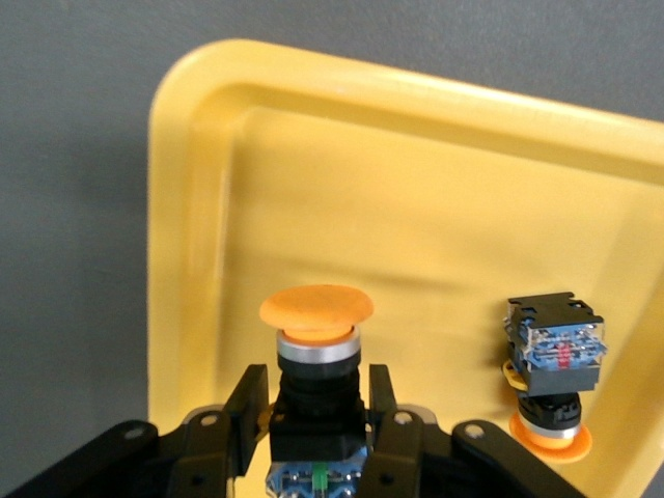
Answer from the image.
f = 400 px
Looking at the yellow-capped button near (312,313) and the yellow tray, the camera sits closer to the yellow-capped button.
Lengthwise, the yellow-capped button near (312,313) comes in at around 0.037 meters.
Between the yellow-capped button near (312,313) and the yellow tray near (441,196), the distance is 0.094 meters.
